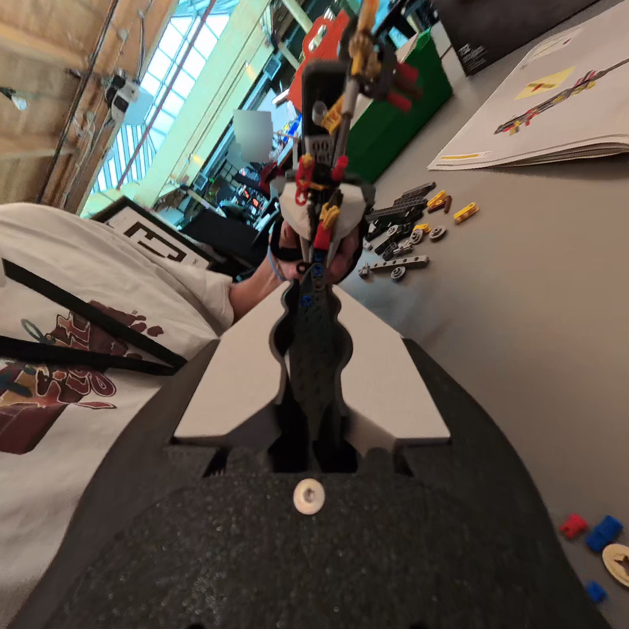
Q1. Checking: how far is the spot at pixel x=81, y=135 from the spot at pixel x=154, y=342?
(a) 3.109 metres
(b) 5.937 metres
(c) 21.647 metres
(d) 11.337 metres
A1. (b) 5.937 metres

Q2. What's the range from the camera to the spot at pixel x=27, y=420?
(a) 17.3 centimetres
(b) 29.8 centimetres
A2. (a) 17.3 centimetres

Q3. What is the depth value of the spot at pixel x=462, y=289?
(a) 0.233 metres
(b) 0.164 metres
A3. (a) 0.233 metres

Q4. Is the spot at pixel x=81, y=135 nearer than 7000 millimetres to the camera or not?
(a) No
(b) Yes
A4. (b) Yes

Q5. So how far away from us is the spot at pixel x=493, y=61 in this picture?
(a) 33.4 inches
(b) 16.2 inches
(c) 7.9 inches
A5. (b) 16.2 inches

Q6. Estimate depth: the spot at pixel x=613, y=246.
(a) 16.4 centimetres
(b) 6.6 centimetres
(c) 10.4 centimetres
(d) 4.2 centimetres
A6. (a) 16.4 centimetres

